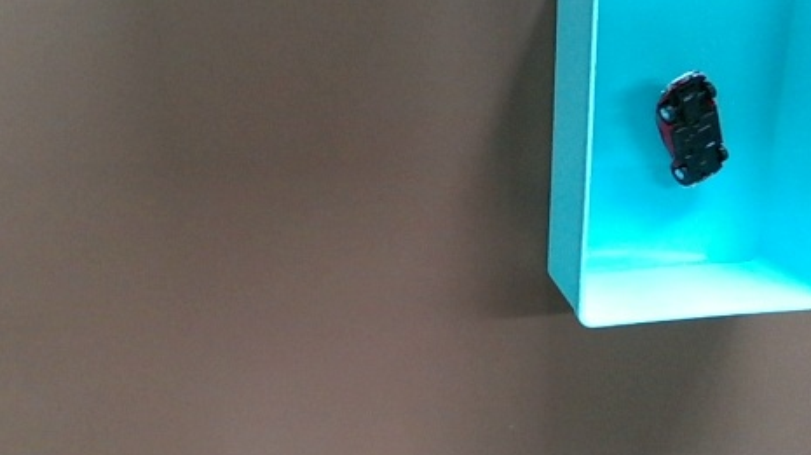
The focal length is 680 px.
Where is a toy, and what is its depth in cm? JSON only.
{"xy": [691, 129], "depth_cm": 61.7}
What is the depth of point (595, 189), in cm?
66.4
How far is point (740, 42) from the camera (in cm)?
62.9
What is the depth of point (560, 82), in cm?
60.9
